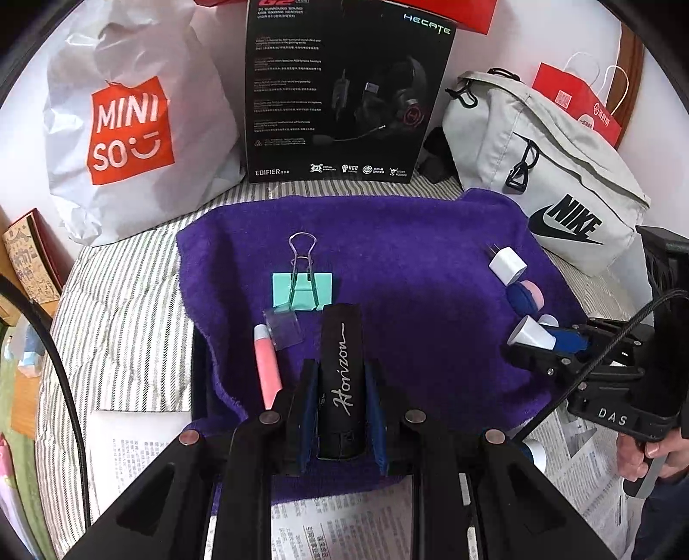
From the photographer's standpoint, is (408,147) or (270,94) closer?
(270,94)

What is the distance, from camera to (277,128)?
232 mm

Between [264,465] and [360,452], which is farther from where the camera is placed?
[360,452]

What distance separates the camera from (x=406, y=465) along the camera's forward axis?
0.207ft

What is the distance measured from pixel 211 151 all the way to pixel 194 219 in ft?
0.24

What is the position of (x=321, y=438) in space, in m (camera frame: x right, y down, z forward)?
(-0.008, 0.058, 0.099)

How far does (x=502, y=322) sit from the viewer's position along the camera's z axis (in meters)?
0.20

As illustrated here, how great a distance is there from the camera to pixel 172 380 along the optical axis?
150 mm

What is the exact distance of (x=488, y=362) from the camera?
18.0cm

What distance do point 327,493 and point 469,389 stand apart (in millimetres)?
118

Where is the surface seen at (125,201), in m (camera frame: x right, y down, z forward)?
(-0.199, -0.090, 0.173)

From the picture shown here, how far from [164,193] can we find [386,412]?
251 mm

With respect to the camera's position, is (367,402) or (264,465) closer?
(264,465)

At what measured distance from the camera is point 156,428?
0.12 metres

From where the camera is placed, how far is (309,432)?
82 mm

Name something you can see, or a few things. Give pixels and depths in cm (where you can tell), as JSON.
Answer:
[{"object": "black headset box", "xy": [344, 94], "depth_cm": 21.3}, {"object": "grey Nike bag", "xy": [555, 172]}, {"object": "white charger plug", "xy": [508, 262], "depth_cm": 21.7}, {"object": "purple towel", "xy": [409, 241], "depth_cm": 24.4}, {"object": "white cylinder", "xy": [532, 331], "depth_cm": 15.7}, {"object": "white MINISO bag", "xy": [128, 129]}]

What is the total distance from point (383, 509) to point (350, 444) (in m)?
0.07

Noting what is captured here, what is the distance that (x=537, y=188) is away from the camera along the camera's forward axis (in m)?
0.23
